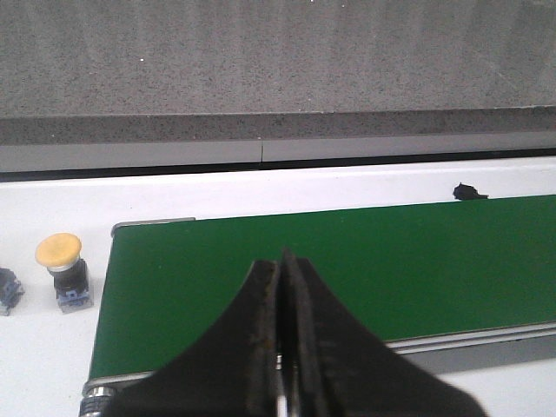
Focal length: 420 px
depth reading for the surface at (202,283) (mm): 373
Distance (the surface at (321,178), the surface at (483,58)) (mm): 346
estimated depth of the surface at (321,178) (mm): 593
range delta the surface at (379,152) minus the surface at (22,318) (mm): 205
